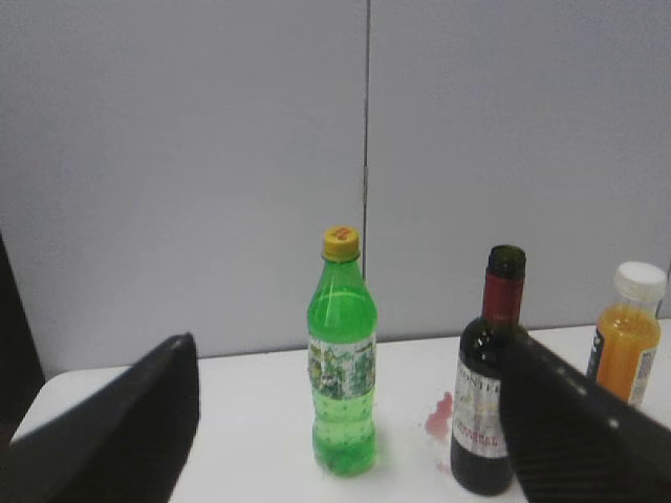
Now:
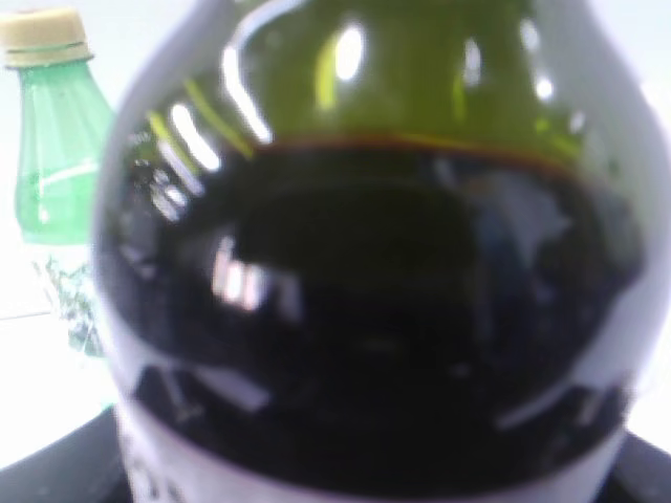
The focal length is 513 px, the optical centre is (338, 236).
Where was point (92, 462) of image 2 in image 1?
on the gripper
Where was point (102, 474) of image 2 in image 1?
on the gripper
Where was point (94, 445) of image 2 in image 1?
on the gripper
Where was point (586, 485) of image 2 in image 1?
on the gripper
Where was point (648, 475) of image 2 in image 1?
on the gripper
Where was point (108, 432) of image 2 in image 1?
on the gripper
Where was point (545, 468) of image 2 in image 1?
on the gripper
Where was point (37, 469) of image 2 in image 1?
on the gripper
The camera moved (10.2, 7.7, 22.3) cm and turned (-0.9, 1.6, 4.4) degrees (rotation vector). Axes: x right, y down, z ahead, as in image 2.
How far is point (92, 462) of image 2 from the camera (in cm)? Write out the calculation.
Same point in image 1: it moves with the camera, so can't triangulate
Depth by eye ≈ 6.9 cm
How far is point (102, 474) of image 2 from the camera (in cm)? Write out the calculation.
Same point in image 1: it moves with the camera, so can't triangulate
Depth by eye ≈ 6.6 cm
